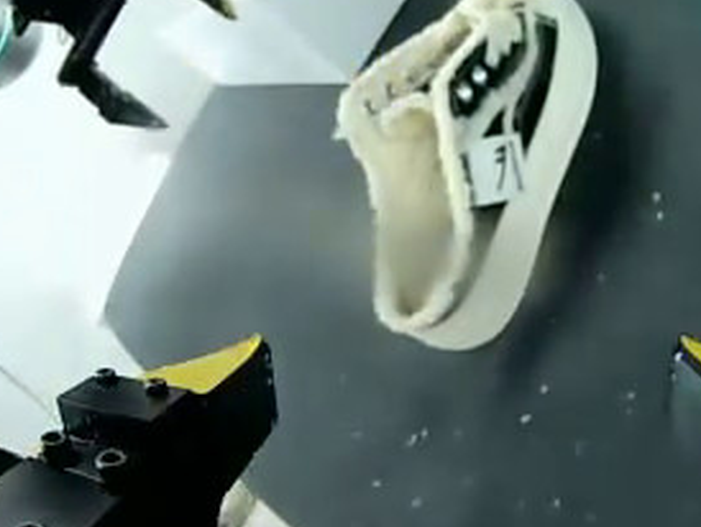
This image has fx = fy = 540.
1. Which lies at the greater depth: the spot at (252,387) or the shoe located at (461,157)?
the shoe located at (461,157)
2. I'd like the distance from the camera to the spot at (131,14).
1461 mm
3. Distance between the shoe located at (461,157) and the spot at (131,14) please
1578 mm
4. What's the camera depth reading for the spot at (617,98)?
289 mm
